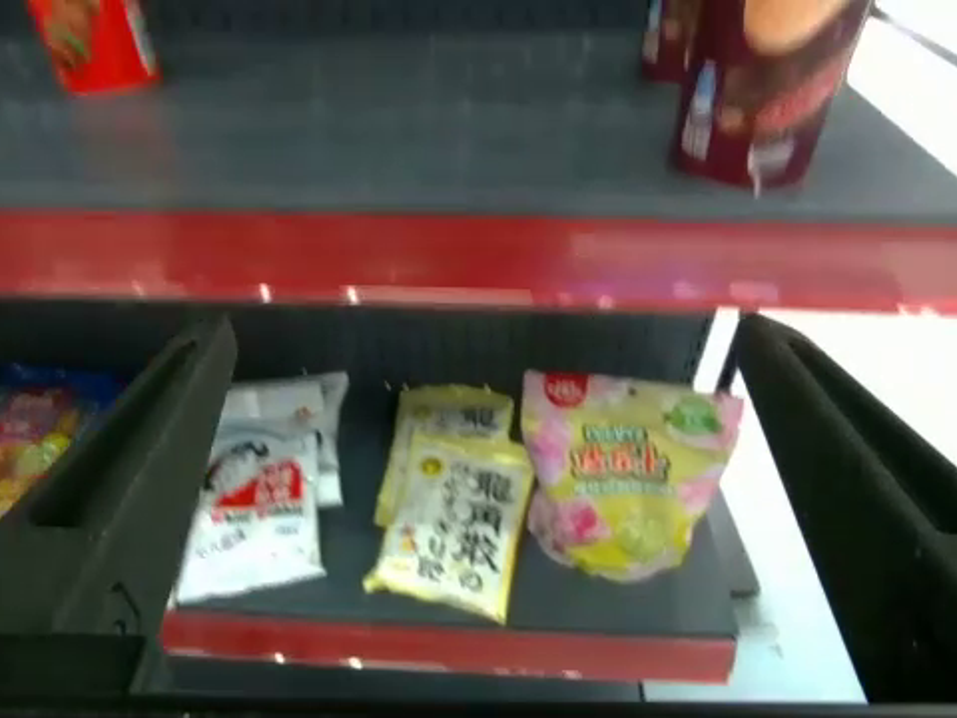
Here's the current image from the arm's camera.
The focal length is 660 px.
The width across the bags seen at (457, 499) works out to 12.2 centimetres.
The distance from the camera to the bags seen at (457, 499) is 66.7 centimetres.
